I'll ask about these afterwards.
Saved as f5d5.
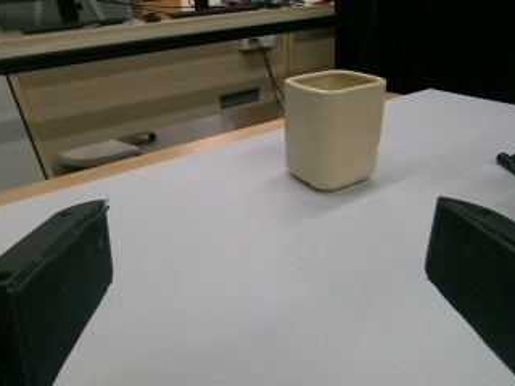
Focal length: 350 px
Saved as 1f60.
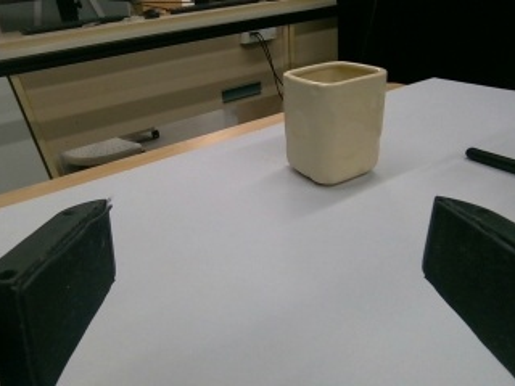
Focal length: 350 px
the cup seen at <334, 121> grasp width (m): 0.10
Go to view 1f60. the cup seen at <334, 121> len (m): 0.14
